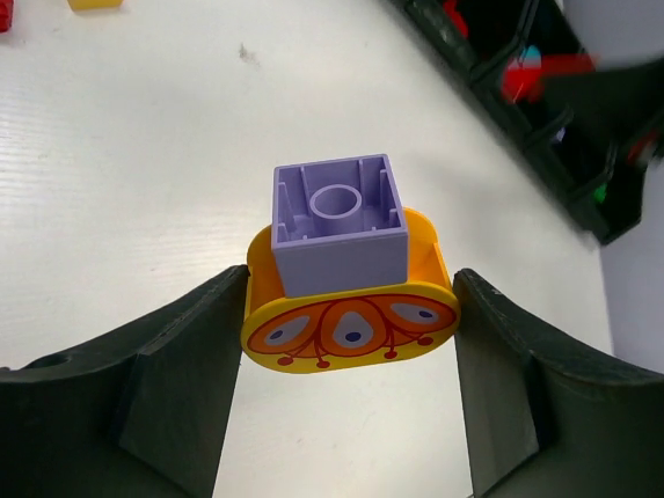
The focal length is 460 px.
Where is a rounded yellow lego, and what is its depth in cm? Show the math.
Position in the image: (305, 335)
Endpoints: (246, 305), (448, 279)
Size in the image = √((448 - 246)² + (305 - 279)²) = 204 px
Actual size ≈ 5.5 cm
Distance from the camera = focal length × actual size / size in the image = 460 × 5.5 / 204 = 12.4 cm
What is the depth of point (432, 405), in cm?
45.8
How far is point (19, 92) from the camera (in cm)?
26.9
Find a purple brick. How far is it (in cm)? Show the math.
Position in the image: (338, 237)
Endpoints: (272, 233), (403, 217)
Size in the image = √((403 - 272)² + (233 - 217)²) = 132 px
Actual size ≈ 3.0 cm
Distance from the camera = focal length × actual size / size in the image = 460 × 3.0 / 132 = 10.5 cm
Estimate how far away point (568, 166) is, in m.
0.654
